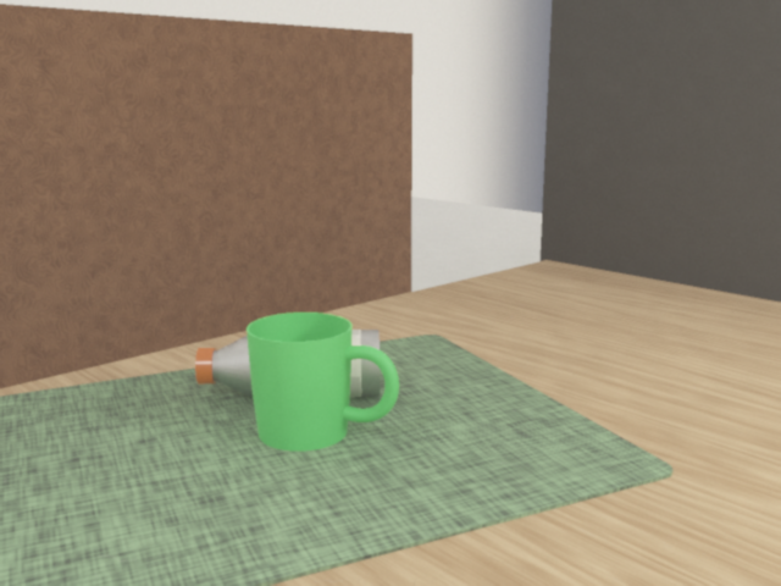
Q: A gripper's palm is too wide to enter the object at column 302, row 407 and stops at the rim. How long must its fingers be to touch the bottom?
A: 7.6 cm.
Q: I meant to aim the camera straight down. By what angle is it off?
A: 76°.
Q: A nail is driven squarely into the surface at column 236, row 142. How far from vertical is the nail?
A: 90°.
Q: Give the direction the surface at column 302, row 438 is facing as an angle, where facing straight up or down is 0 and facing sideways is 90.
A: 85°.
